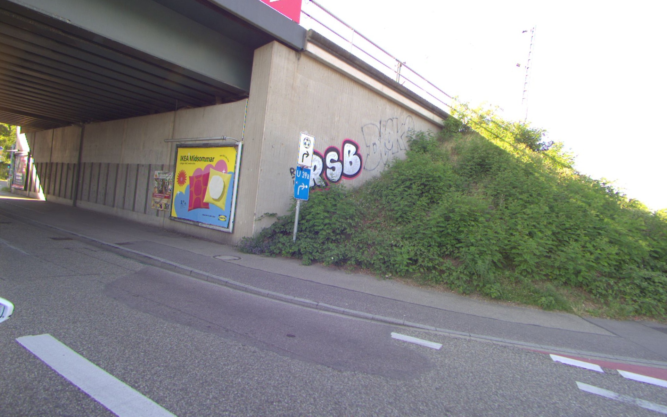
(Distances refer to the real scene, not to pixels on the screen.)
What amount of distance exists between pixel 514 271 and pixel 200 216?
31.7ft

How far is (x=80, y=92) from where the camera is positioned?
46.1 feet

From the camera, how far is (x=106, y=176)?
16.8 metres

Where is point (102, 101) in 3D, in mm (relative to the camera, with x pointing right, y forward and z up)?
(-10587, 15616, 5094)

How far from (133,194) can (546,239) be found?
51.3 feet

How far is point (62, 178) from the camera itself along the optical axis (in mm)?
20761

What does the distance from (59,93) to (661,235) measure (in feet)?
75.5

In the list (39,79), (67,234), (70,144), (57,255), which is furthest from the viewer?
(70,144)

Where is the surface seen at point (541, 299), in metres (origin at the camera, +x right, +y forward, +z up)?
(4.43, 7.37, -1.69)

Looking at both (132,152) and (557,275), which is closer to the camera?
(557,275)

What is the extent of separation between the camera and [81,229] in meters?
11.2

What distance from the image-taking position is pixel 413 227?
367 inches

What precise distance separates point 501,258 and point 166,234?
1062 centimetres

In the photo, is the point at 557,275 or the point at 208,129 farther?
the point at 208,129

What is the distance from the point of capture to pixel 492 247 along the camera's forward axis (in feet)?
26.2

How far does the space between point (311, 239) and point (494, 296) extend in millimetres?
5133

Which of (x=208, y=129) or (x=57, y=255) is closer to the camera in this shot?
(x=57, y=255)

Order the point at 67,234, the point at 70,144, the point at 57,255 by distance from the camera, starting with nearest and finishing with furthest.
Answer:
1. the point at 57,255
2. the point at 67,234
3. the point at 70,144

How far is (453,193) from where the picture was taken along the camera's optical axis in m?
9.65

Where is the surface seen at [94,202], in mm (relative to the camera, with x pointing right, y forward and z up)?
(-12329, 17572, 751)

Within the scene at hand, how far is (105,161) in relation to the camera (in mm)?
17063

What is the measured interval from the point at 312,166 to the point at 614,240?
807 centimetres

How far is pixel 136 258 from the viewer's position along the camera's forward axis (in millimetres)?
8172
